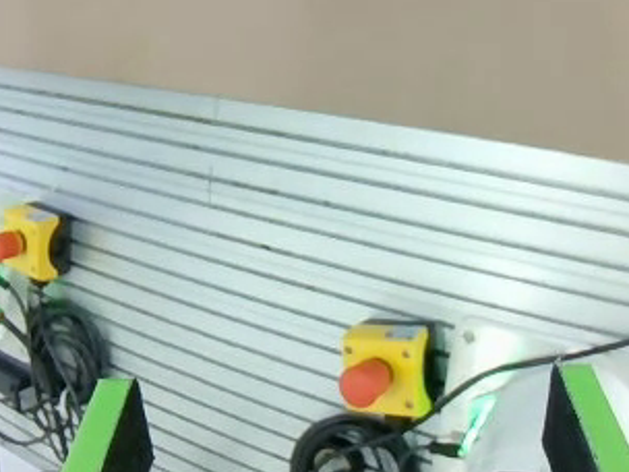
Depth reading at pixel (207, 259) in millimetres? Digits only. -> 824
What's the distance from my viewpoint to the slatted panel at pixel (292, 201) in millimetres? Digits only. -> 751
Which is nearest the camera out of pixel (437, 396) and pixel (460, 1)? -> pixel (460, 1)
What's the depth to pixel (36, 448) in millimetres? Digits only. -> 1066
